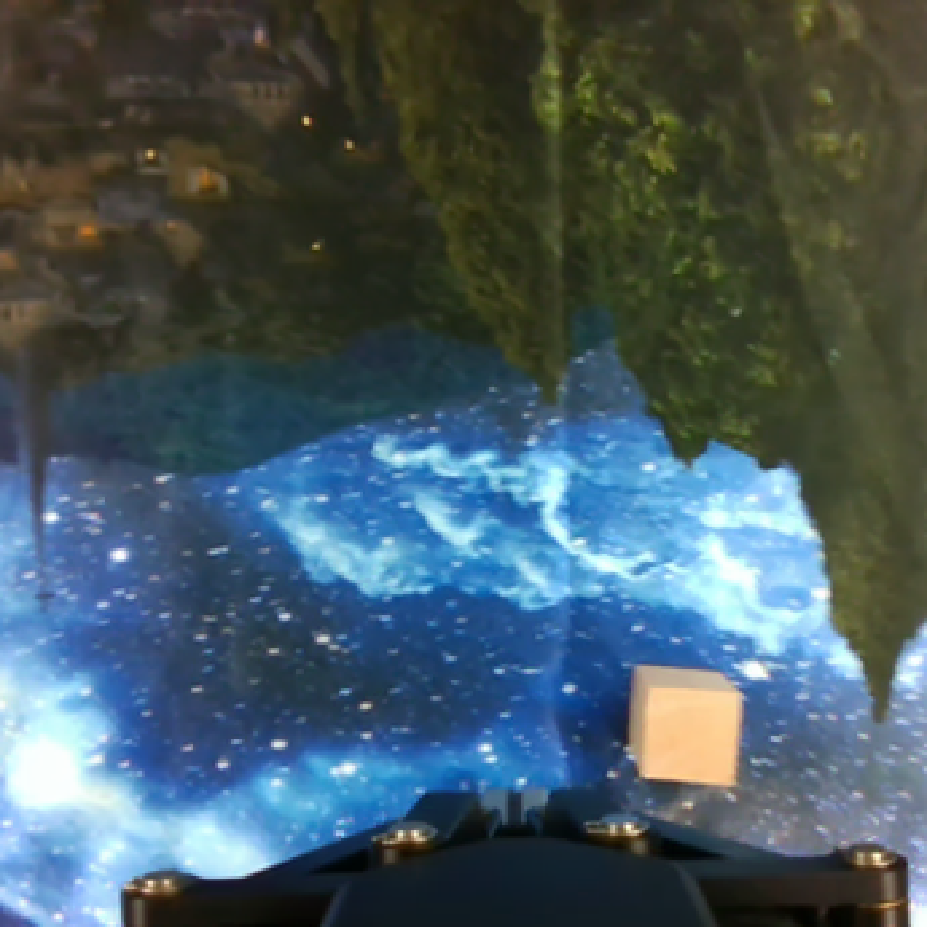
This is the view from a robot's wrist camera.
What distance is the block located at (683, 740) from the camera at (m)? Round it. approx. 0.38m
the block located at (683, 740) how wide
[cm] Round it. approx. 3cm
